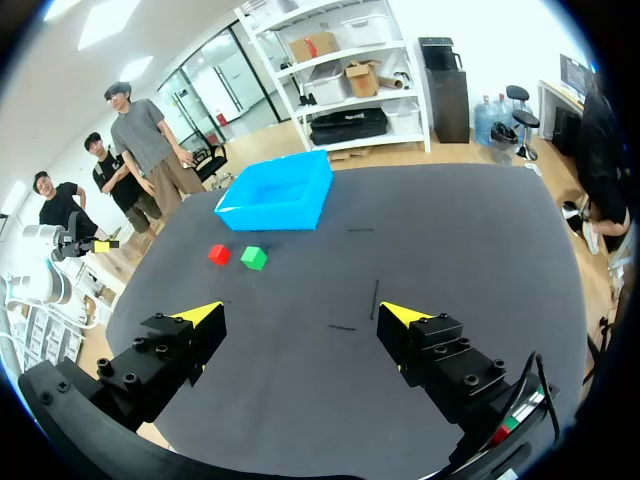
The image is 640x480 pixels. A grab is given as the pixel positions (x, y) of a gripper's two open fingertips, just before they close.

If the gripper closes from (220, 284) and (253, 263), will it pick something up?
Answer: No

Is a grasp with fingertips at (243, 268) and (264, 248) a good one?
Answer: Yes

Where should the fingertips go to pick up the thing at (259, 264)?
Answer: [[249, 275], [263, 247]]

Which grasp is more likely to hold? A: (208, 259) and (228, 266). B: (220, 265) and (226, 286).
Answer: A

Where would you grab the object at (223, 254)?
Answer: [[212, 267], [230, 246]]

